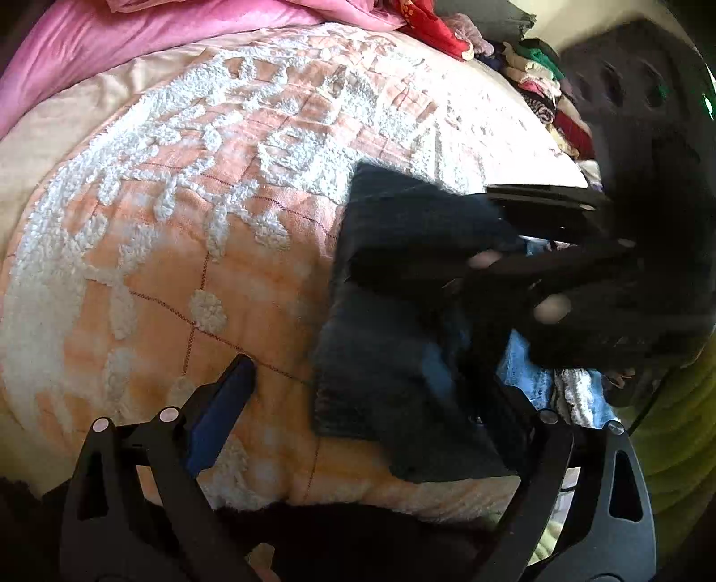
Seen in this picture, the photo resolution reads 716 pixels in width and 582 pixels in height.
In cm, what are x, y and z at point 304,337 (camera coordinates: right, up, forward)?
(-2.4, -2.3, 12.2)

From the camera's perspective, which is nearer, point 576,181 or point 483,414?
point 483,414

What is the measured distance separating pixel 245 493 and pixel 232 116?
9.52 inches

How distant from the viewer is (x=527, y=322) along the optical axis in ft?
0.201

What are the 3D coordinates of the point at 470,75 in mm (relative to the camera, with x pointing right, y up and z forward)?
(365, 681, 643)

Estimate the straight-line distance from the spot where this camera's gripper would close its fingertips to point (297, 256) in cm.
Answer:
5.7

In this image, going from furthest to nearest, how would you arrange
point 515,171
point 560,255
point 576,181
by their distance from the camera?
point 576,181, point 515,171, point 560,255

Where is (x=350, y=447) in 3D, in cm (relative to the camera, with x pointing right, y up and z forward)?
(-0.3, -8.1, 12.2)

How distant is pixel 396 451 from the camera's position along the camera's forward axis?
10.5cm

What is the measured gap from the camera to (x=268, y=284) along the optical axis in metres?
0.124

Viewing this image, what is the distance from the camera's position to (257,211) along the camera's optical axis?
5.25 inches

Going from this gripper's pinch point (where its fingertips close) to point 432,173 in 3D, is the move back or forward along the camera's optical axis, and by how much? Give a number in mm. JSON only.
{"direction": "forward", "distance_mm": 84}

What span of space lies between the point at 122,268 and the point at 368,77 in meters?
0.281

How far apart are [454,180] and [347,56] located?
22.9cm

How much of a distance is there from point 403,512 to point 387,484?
0.034 m

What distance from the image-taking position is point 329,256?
0.138 m

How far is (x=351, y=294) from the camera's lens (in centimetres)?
9.9

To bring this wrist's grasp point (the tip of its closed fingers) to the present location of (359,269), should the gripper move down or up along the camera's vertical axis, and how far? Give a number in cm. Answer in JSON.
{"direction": "up", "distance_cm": 4.1}

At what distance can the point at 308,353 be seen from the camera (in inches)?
4.72

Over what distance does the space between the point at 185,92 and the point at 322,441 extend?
0.917 feet

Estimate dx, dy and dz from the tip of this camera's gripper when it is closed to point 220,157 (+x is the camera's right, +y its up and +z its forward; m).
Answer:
(-0.083, 0.114, 0.011)

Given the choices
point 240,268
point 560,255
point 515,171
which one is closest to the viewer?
point 560,255

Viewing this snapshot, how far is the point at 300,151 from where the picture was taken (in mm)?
167

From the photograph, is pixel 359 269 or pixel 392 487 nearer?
pixel 359 269

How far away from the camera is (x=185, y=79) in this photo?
163 millimetres

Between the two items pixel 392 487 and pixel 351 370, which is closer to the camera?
pixel 351 370
